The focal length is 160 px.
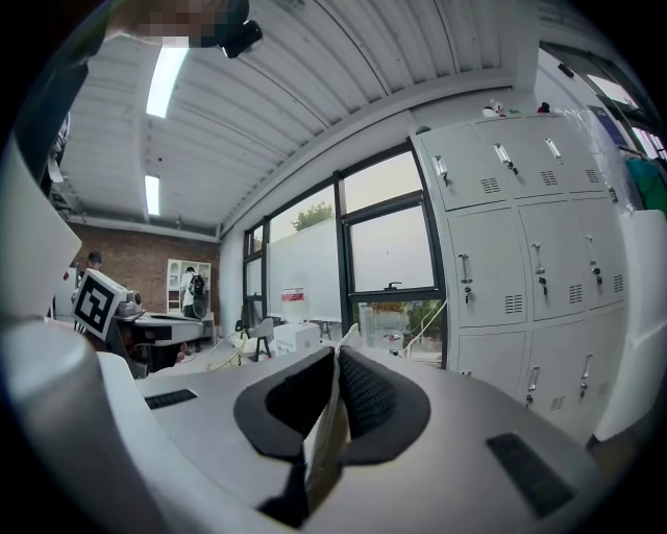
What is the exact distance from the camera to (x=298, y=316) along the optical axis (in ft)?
4.272

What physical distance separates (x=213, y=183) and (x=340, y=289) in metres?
2.763

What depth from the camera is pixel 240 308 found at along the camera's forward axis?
314.4 centimetres

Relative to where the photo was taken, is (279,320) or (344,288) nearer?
(344,288)

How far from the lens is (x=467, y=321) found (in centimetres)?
47.9

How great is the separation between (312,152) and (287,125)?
0.449 m

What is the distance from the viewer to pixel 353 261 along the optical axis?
5.594ft

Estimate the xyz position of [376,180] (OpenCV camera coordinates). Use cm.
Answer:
(45.5, -99.0, 163.6)

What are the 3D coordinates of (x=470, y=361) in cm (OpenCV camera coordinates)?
(51.6, 36.1, 44.5)

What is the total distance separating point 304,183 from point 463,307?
232.1 centimetres

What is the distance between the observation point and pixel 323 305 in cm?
192.5

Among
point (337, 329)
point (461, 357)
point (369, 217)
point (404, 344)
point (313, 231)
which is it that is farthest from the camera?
point (313, 231)

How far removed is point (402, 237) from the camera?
140.0 centimetres

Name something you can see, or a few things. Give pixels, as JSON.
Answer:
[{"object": "cushion", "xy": [323, 452]}]

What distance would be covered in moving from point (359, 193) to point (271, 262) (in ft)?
6.229

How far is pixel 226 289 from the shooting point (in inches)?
128.30

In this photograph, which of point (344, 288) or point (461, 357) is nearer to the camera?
point (461, 357)

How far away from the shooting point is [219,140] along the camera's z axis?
4.530 feet
